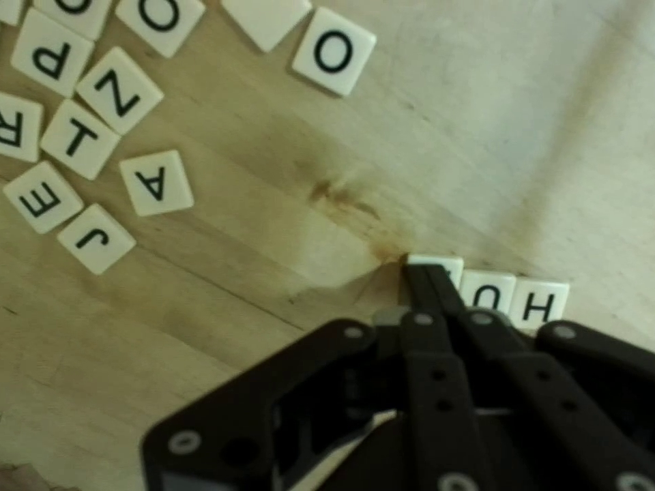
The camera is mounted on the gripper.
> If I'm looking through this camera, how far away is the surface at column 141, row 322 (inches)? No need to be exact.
7 inches.
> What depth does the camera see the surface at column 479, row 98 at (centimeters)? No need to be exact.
15 centimeters.
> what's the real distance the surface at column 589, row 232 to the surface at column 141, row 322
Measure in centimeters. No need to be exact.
16 centimeters.
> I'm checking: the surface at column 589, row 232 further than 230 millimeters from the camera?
Nope.
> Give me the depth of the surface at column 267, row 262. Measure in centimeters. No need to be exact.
17 centimeters.
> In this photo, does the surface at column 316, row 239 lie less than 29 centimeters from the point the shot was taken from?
Yep.
